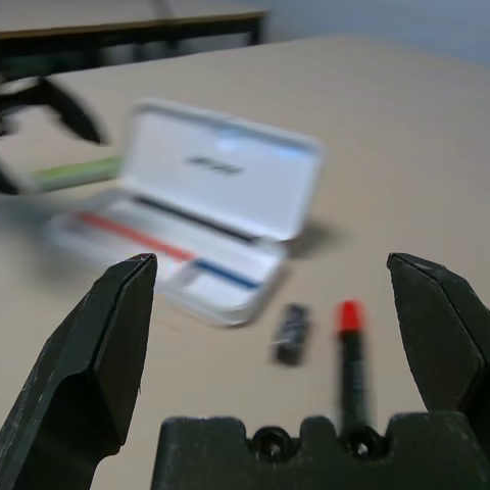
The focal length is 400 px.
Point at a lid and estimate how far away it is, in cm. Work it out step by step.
Position in the image: (241, 174)
Edges: (204, 219), (232, 117)
Span in pixels = sqrt((232 - 204)**2 + (219 - 117)**2) = 106 px
Real span ~ 9.2 cm
Distance from the camera = focal length * real span / span in pixels = 400 * 9.2 / 106 = 34.7 cm
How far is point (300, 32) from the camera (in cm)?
153.1
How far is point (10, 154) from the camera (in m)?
0.47
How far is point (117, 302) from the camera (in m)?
0.09
